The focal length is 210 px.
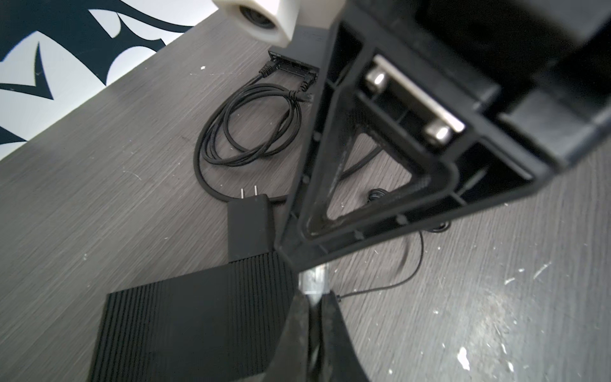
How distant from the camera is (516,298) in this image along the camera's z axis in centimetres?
15.7

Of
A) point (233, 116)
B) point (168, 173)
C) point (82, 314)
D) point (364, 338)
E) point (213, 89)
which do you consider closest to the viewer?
point (364, 338)

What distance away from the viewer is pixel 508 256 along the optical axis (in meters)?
0.17

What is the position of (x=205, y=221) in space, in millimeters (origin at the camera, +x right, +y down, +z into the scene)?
(-104, 35, 208)

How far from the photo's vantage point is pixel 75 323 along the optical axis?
0.17m

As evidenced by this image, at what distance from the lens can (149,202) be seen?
22.3 cm

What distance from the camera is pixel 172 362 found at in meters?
0.13

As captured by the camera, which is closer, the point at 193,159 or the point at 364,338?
the point at 364,338

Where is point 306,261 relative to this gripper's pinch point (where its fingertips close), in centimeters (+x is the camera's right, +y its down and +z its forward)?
(-0.1, -2.4, -1.5)

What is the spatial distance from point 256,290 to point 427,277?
0.433ft

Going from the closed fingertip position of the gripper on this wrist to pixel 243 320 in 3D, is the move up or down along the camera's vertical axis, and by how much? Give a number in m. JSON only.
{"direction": "down", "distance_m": 0.035}

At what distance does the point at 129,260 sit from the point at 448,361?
0.27 m

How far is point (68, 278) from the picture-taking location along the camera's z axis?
0.19 m

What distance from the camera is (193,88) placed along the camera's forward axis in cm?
30.7

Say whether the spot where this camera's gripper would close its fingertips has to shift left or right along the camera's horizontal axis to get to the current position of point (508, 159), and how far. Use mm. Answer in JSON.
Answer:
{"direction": "right", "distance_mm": 44}

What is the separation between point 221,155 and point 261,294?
0.511 feet

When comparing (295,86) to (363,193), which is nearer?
(363,193)

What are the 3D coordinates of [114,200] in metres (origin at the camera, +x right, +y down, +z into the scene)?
(-0.213, 0.018, 0.228)

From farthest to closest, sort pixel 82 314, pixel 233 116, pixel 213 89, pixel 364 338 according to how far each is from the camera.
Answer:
pixel 213 89 → pixel 233 116 → pixel 82 314 → pixel 364 338

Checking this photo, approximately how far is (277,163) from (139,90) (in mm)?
257

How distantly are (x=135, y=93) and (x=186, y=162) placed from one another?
168mm

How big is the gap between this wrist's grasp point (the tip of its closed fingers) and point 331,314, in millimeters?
23

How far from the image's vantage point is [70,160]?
260 mm

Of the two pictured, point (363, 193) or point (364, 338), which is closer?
point (364, 338)

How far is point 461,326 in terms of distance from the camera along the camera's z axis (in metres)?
0.15

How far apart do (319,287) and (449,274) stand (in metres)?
0.14

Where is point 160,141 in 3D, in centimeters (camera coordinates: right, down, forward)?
(-18.7, -4.7, 26.2)
